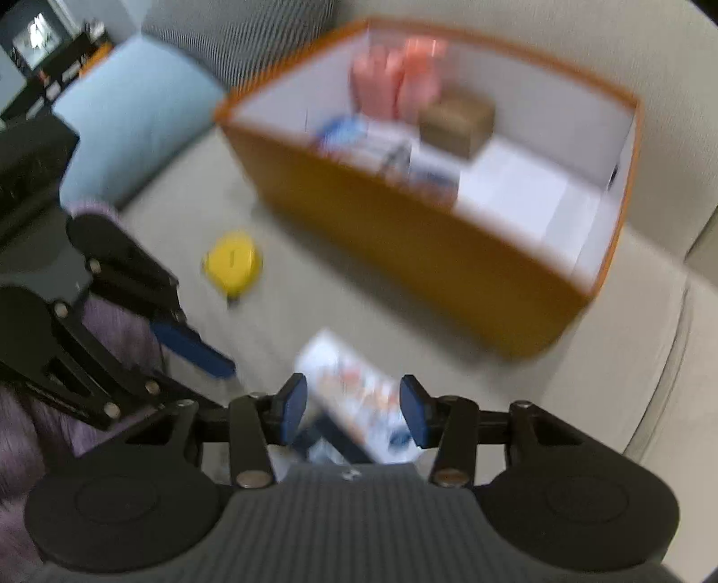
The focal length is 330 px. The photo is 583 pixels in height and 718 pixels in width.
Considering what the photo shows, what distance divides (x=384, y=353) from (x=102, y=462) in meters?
0.201

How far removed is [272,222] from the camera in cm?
31.0

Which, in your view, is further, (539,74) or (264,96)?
(264,96)

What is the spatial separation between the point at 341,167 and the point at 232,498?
0.541ft

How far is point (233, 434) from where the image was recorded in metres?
0.072

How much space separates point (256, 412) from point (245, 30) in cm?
43.0

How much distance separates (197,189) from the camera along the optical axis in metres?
0.365

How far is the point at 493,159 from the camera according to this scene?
9.99 inches

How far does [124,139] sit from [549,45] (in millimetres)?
489

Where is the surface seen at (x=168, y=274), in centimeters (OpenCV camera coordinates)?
(-11.4, -1.6, 18.4)

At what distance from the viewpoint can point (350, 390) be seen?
0.229m

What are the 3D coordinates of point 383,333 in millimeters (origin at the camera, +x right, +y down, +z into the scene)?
(18, 23, 244)

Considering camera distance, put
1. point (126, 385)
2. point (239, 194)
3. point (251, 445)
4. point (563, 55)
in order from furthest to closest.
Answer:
1. point (239, 194)
2. point (563, 55)
3. point (126, 385)
4. point (251, 445)

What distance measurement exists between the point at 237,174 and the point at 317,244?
15.9cm

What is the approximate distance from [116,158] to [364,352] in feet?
1.337

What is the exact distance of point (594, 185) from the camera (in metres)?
0.223

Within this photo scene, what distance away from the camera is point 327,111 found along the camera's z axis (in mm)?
312

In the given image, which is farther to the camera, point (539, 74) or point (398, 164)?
point (398, 164)

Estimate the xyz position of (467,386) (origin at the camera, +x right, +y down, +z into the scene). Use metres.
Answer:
(0.072, 0.056, 0.212)

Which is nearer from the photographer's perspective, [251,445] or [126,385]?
[251,445]

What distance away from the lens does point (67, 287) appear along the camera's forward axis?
12.6cm

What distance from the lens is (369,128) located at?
0.309 metres

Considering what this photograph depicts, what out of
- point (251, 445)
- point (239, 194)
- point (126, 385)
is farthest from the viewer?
point (239, 194)
